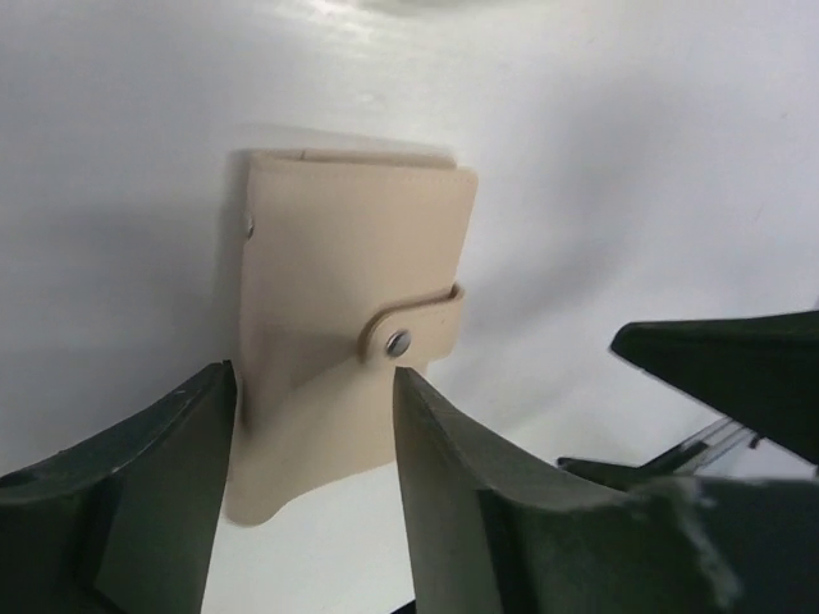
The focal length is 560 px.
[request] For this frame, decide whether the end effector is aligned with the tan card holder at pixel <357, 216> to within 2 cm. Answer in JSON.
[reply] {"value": false}
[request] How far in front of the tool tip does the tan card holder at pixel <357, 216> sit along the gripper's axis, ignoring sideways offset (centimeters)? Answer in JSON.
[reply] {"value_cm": 2.9}
